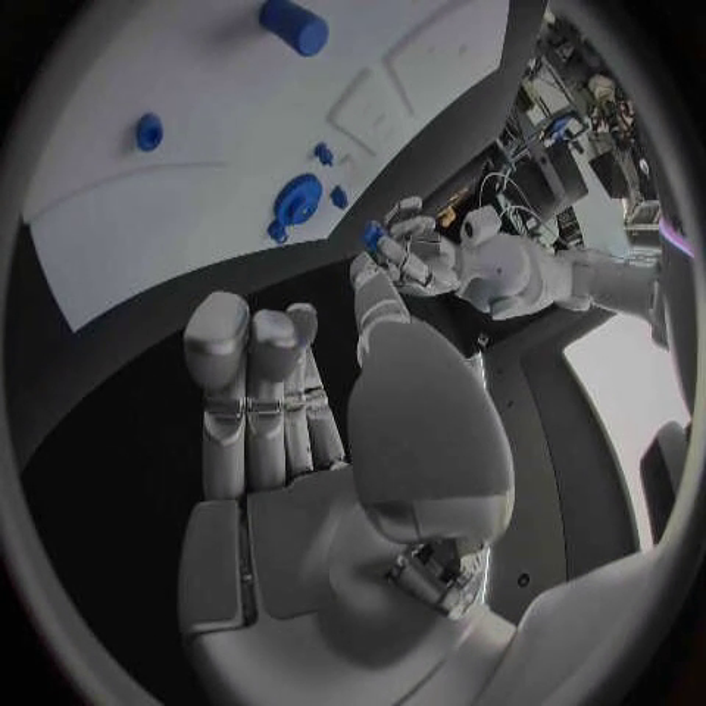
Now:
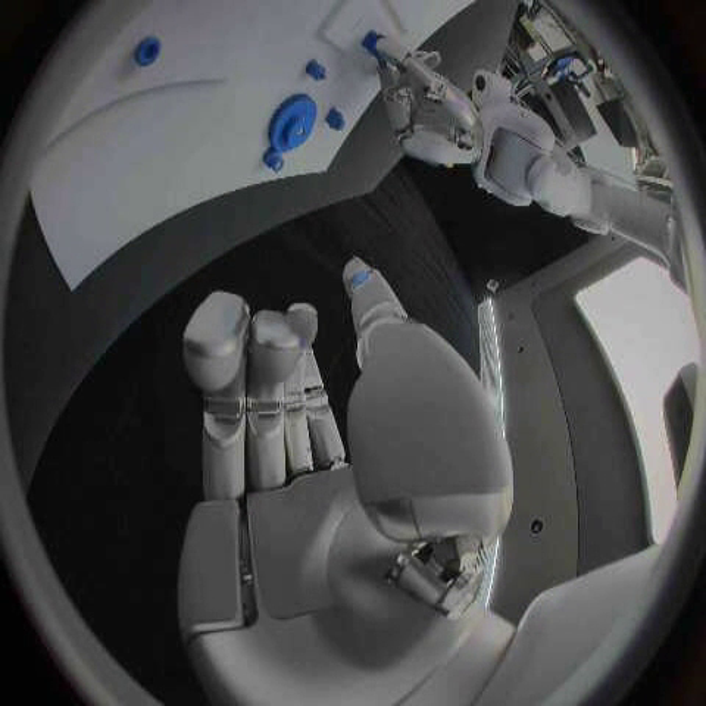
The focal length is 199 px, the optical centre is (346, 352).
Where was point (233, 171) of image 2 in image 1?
[238, 241]
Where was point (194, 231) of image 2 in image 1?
[198, 289]
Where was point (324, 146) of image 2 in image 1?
[326, 219]
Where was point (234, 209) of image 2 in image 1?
[237, 271]
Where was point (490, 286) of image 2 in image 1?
[480, 340]
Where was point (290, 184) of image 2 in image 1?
[292, 250]
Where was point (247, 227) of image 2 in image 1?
[248, 286]
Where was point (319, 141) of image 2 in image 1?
[322, 215]
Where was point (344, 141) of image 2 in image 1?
[346, 214]
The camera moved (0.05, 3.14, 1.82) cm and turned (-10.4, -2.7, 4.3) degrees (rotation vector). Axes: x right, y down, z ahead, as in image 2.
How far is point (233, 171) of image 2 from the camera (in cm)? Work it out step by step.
In image 1: (238, 241)
Lens distortion: too large to triangulate
Estimated depth ~ 16.1 cm
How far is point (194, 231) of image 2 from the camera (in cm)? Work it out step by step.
In image 1: (198, 289)
Lens distortion: too large to triangulate
Estimated depth ~ 18.8 cm
